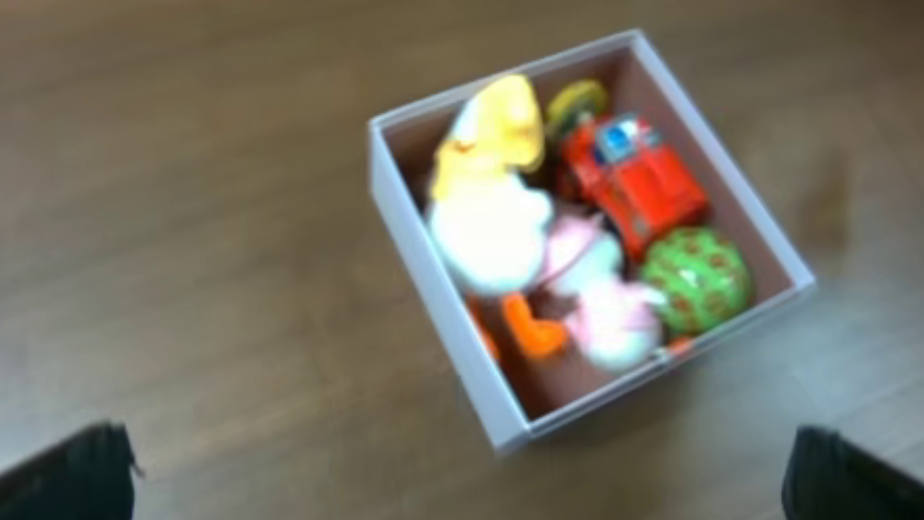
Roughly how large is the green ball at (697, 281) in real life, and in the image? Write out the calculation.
Actual size: about 6.0 cm
Opposite edges: (672, 231), (718, 323)
Apparent size = sqrt((718 - 672)^2 + (323 - 231)^2) = 103 px
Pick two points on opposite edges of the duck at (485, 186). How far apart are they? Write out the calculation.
Actual size: about 11.7 cm
Opposite edges: (475, 98), (498, 295)
Apparent size = sqrt((498 - 475)^2 + (295 - 98)^2) = 198 px
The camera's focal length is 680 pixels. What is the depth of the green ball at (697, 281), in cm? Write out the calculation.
Distance = focal length * actual size / apparent size = 680 * 6.0 / 103 = 39.6 cm
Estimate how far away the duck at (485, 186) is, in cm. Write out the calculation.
Distance = focal length * actual size / apparent size = 680 * 11.7 / 198 = 40.2 cm
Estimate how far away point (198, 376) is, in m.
0.407
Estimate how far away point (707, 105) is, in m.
0.534
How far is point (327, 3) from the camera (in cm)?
53.8
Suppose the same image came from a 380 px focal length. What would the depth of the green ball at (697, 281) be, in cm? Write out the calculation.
Distance = focal length * actual size / apparent size = 380 * 6.0 / 103 = 22.1 cm
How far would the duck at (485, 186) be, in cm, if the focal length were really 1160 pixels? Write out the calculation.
Distance = focal length * actual size / apparent size = 1160 * 11.7 / 198 = 68.5 cm
